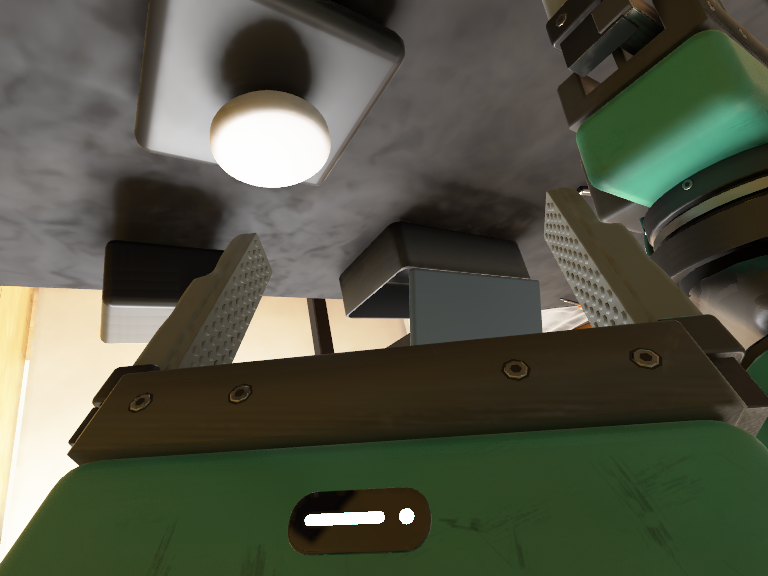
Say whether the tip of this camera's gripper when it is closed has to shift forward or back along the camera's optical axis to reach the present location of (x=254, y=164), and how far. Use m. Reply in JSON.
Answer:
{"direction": "forward", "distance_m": 0.038}

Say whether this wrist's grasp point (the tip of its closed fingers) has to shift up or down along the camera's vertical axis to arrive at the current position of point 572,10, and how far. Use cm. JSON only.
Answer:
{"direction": "up", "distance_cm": 7.0}

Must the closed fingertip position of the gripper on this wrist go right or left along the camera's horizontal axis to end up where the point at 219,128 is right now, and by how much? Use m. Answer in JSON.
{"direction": "left", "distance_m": 0.077}

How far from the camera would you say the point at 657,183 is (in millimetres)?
140

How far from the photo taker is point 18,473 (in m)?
1.37

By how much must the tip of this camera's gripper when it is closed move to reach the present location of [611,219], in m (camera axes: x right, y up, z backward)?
(0.092, 0.008, -0.015)

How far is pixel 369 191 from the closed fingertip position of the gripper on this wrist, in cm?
18.1

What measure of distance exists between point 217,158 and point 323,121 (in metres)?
0.05

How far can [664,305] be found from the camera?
93 mm

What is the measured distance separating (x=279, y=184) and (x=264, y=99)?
5.1cm

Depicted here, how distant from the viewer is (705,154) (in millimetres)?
127

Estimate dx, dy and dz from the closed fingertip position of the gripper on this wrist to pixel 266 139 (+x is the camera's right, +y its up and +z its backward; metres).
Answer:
(-0.059, 0.047, -0.025)

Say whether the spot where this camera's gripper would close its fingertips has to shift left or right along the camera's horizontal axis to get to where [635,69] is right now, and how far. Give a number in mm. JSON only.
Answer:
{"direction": "right", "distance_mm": 74}

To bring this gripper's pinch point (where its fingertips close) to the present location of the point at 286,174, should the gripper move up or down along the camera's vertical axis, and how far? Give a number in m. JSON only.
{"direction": "up", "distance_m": 0.037}

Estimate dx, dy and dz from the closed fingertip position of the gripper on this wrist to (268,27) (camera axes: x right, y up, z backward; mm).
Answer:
(-54, 88, -10)

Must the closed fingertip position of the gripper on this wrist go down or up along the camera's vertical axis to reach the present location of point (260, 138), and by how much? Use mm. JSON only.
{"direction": "up", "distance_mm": 47}

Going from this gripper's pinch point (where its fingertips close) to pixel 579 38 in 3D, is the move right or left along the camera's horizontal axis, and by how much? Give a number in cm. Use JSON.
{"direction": "right", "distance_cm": 5.8}

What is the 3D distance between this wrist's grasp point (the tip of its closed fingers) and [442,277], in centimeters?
21.1

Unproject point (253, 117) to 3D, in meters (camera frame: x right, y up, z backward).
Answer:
(-0.056, 0.073, -0.176)

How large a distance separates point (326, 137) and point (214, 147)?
5.1cm
